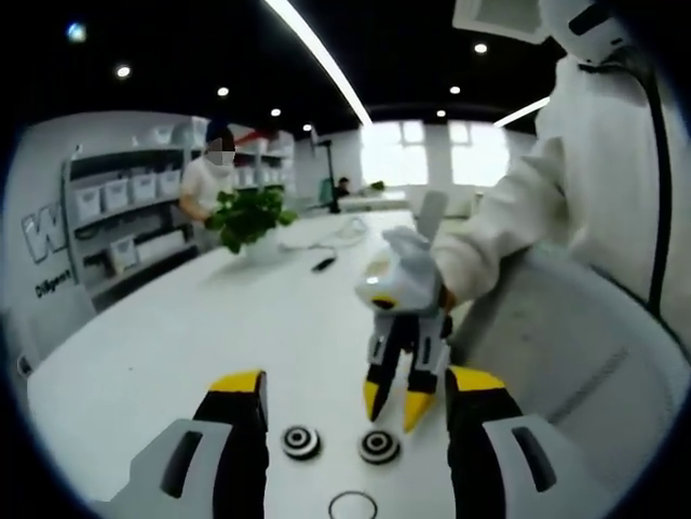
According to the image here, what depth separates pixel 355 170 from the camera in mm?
4959

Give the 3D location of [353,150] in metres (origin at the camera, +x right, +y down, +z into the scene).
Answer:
(0.032, -2.633, 4.825)

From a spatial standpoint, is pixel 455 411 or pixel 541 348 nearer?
pixel 455 411

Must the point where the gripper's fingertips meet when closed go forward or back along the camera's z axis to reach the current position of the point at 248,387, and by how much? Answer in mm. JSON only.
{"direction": "back", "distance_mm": 31}

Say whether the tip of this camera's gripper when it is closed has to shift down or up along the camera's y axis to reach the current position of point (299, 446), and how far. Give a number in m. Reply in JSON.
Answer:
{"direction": "down", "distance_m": 0.128}

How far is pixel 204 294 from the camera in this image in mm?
613

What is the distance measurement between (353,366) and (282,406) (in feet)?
0.399

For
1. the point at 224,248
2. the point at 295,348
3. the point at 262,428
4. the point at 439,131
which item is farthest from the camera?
the point at 439,131

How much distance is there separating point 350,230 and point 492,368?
1.050 m

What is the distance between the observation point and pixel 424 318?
22.3 centimetres

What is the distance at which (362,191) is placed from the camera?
426.7cm

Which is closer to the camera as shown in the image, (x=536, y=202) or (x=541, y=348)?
(x=541, y=348)

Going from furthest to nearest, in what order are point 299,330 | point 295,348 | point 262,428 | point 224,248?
point 224,248 > point 299,330 > point 295,348 > point 262,428

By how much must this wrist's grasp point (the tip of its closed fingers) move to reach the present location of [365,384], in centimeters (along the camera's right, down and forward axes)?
(1.2, 7.6, 12.1)

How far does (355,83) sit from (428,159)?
229.9 cm

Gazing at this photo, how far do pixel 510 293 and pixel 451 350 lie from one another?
14.0cm

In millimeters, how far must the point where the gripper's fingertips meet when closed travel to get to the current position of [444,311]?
141

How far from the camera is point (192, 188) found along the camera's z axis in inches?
46.43

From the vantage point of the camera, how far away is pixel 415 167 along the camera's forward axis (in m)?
4.653

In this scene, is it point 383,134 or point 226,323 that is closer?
point 226,323

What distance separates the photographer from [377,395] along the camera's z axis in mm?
221

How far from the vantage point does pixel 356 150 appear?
4.809 m

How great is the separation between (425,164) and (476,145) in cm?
136.9

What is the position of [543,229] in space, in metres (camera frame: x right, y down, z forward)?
(0.270, -0.050, 0.238)

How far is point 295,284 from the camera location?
62.6 centimetres

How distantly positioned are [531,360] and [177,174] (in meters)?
2.672

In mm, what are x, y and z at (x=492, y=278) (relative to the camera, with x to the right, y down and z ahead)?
(185, 17, 262)
